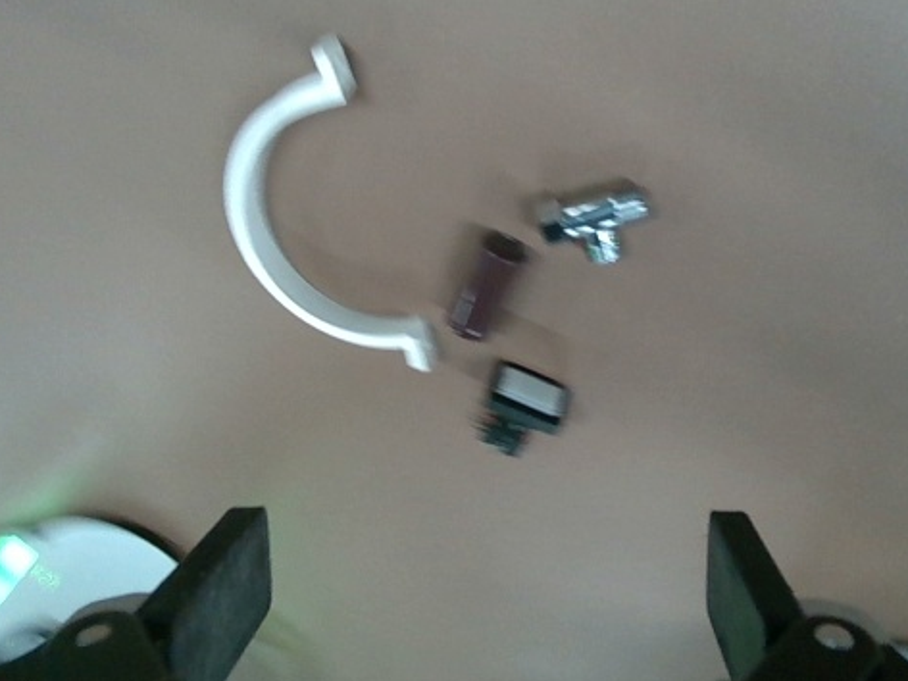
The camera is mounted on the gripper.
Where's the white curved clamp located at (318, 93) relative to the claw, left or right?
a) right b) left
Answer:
b
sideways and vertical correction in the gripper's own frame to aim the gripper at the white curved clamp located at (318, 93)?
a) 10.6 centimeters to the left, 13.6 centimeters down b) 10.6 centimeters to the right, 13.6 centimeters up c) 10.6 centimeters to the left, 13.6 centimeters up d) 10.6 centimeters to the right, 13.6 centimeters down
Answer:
c
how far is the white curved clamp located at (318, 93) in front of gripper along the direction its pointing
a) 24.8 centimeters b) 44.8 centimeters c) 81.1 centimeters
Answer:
a
